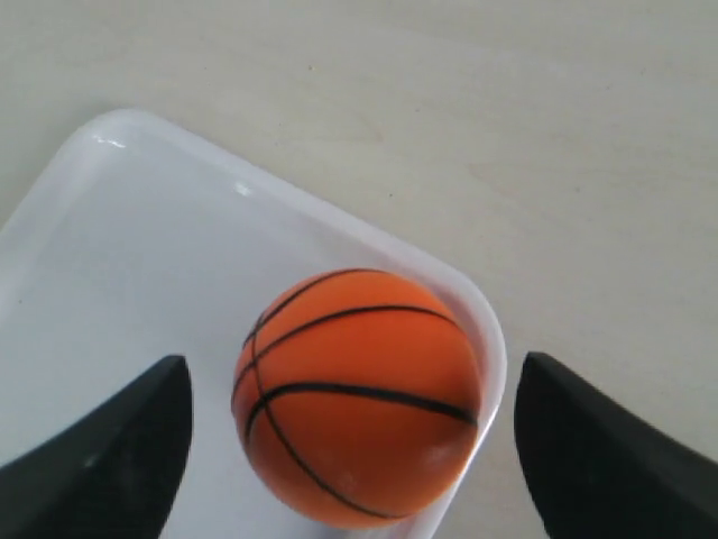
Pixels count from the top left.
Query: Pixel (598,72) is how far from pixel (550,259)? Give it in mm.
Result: roughly 66mm
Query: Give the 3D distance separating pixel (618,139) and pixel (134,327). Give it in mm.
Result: It comes to 178mm.
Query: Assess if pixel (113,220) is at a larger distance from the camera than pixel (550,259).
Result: Yes.
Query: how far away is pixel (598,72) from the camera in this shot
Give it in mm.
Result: Maybe 183mm.
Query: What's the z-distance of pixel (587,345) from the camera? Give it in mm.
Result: It's about 156mm away.
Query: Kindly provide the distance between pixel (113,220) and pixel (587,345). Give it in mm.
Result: My estimate is 181mm.
